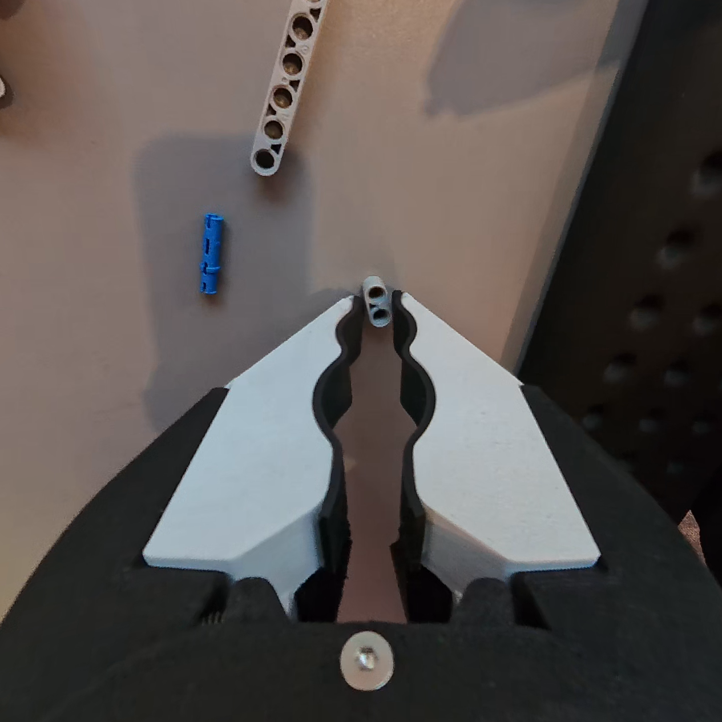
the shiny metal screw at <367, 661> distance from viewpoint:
2.1 in
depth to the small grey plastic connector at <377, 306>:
6.0 in
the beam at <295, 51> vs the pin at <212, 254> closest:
the beam
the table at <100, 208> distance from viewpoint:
5.2 in
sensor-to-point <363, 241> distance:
5.7 in
